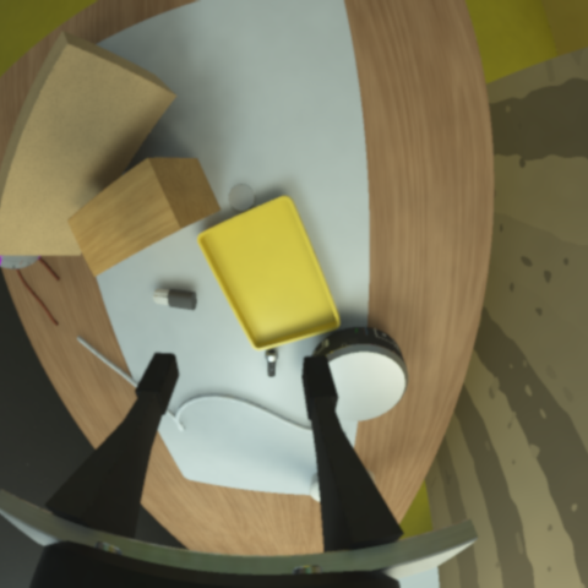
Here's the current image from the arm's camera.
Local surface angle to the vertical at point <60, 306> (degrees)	90 deg
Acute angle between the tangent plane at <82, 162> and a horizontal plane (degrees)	64 deg
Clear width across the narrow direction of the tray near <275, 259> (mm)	73 millimetres
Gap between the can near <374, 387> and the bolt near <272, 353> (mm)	28 millimetres
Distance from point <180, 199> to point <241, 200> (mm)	58 millimetres
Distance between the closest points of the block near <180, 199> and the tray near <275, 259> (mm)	9 millimetres
